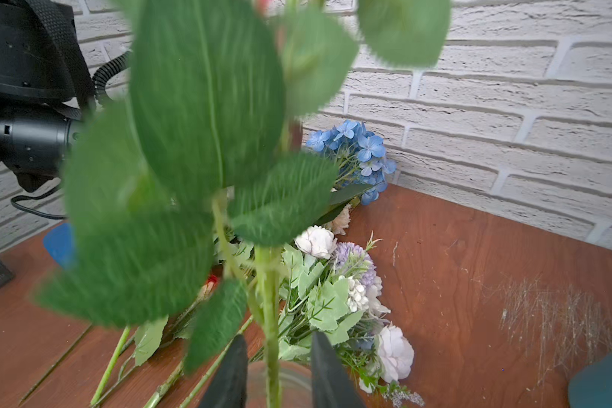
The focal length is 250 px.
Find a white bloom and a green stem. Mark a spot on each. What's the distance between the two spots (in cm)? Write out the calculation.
White bloom: at (314, 241), depth ≈ 30.3 cm
Green stem: at (116, 351), depth ≈ 30.2 cm
Difference in the image plane ≈ 26.6 cm
Depth difference = 30.3 - 30.2 = 0.1 cm
Distance = √(difference in the image plane² + depth difference²) = √(26.6² + 0.1²) = 26.6 cm
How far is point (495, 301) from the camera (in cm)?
33.5
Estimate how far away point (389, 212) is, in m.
0.487
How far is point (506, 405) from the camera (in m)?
0.252
